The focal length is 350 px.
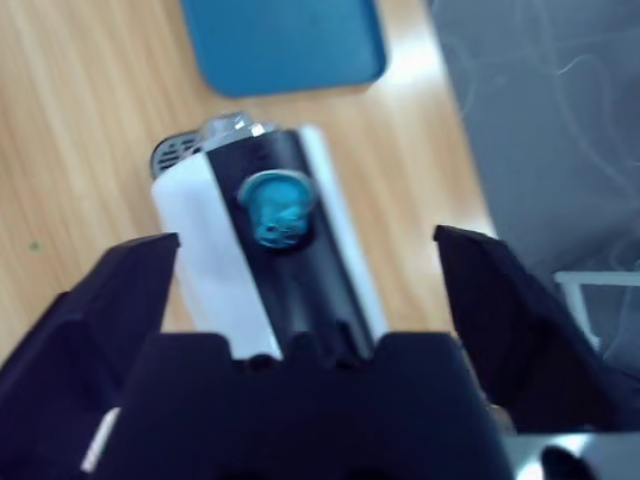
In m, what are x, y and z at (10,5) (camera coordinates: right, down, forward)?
(-0.286, -0.217, 0.312)

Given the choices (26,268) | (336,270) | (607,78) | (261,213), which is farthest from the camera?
(607,78)

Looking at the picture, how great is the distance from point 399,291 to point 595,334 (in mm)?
1819

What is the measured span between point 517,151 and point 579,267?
25.36 inches

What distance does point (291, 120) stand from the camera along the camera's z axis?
41.1 centimetres

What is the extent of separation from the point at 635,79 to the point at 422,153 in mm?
2383

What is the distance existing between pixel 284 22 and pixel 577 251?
185.0cm

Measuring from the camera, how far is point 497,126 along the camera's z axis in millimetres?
1578

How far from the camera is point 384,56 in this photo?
1.481 feet

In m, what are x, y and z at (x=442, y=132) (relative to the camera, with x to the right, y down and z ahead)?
(0.167, -0.146, 0.493)

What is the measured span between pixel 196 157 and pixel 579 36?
7.821 feet

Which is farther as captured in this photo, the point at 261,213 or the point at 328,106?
the point at 328,106

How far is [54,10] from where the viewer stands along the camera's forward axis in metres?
0.326

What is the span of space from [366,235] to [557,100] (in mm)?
1805

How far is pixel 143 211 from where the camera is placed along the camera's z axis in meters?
0.346

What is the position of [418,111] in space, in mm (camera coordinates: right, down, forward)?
(131, -170, 479)

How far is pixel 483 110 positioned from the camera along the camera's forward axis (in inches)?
61.14

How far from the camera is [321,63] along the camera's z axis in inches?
16.83

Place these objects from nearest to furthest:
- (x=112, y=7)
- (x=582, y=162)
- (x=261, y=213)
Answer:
(x=261, y=213)
(x=112, y=7)
(x=582, y=162)

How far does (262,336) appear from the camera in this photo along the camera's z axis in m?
0.171

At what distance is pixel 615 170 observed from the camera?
188.4cm

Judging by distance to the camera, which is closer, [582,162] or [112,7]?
[112,7]

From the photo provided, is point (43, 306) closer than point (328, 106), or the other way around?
point (43, 306)
